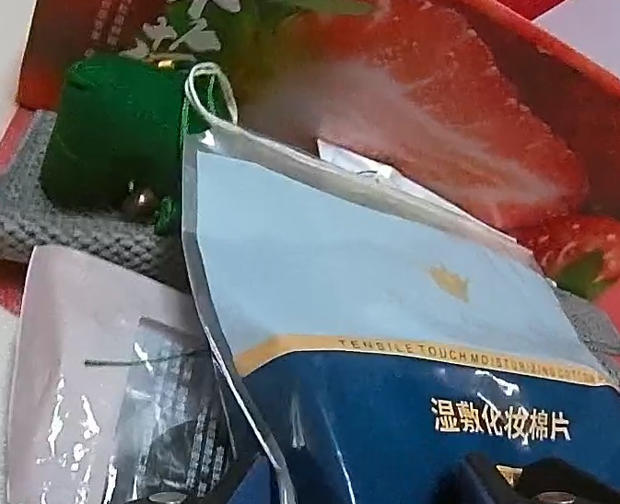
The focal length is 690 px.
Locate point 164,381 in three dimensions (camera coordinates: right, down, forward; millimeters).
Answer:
(-39, 34, 178)

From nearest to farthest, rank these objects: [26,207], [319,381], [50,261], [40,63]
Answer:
[319,381]
[50,261]
[26,207]
[40,63]

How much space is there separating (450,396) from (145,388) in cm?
7.8

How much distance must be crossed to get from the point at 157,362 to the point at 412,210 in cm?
9.2

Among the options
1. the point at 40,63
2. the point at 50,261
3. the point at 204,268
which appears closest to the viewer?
the point at 204,268

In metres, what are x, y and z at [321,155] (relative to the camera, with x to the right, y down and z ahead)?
(0.004, -0.038, 0.270)

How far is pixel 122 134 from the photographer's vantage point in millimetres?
208

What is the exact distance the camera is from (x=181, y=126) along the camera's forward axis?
0.691ft

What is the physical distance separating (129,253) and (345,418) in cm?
10.5

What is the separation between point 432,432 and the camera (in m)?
0.146

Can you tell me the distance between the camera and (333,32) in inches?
9.32

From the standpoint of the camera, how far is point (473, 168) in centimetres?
27.9

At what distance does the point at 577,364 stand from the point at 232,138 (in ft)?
0.405

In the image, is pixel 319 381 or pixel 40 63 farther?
pixel 40 63

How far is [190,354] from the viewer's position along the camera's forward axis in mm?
186

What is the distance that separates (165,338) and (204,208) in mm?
37

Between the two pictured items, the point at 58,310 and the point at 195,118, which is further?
the point at 195,118

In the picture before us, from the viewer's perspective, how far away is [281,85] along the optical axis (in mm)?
255

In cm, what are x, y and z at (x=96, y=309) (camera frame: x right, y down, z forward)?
(-5.9, 1.5, 18.2)

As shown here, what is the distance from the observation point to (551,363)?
0.587 feet

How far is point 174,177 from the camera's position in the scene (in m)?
0.216

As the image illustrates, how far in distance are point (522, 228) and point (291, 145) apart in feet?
0.367
